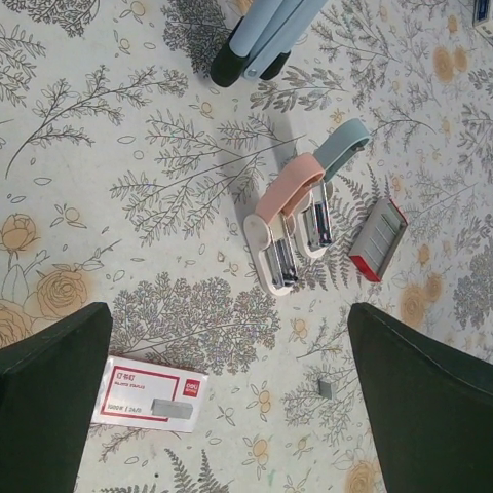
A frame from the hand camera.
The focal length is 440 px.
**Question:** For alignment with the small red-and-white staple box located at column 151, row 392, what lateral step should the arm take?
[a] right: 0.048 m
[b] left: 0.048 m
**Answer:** b

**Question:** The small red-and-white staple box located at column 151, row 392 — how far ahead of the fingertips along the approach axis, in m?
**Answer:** 0.020 m.

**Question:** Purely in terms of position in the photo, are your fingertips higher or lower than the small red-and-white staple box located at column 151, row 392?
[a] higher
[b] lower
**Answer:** a

